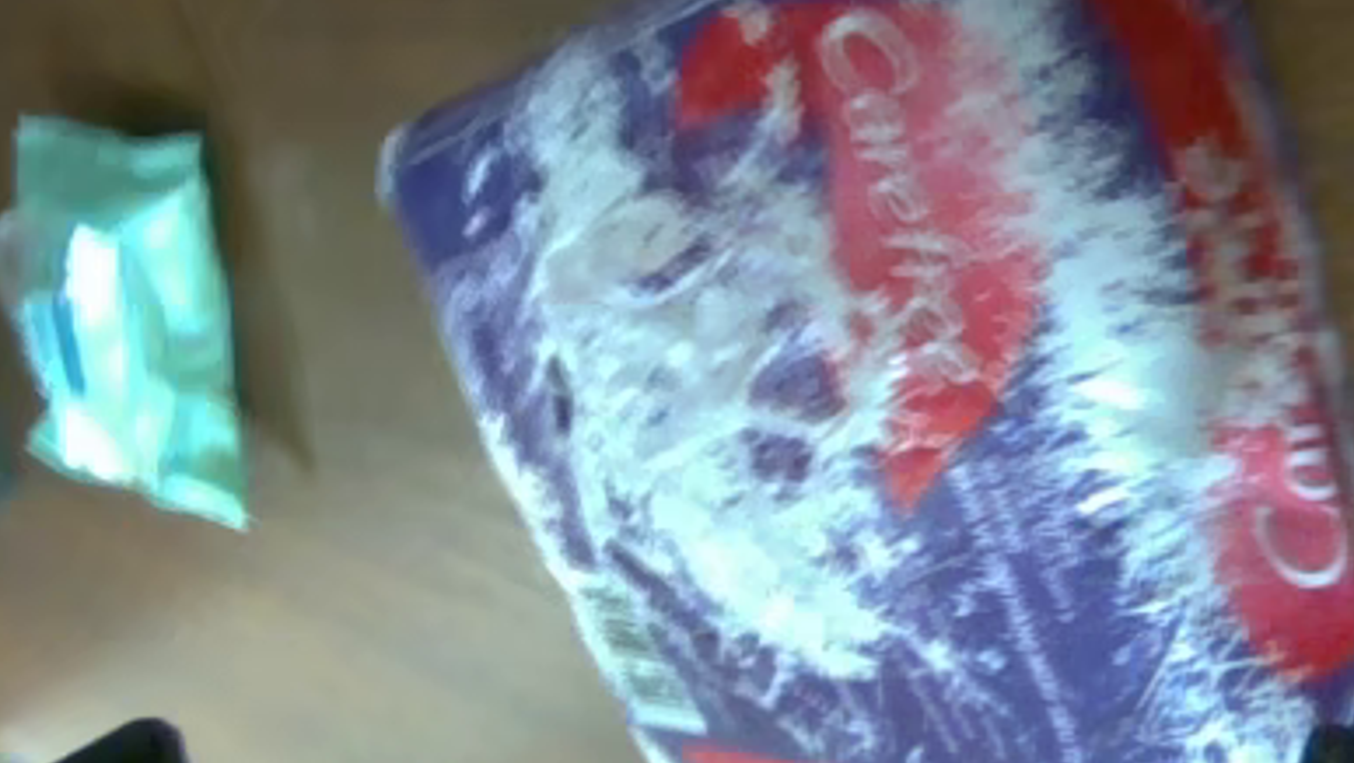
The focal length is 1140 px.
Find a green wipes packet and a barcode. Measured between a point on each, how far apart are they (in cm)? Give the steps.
Green wipes packet: pixel (96, 257), depth ≈ 31.9 cm
Barcode: pixel (610, 617), depth ≈ 18.5 cm
Offset in the image plane ≈ 17.5 cm
Depth offset = 31.9 − 18.5 = 13.4 cm
Total distance = √(offset in the image plane² + depth offset²) = √(17.5² + 13.4²) = 22.0 cm
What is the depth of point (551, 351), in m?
0.166
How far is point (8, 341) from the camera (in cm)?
49.7
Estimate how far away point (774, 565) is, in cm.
15.8
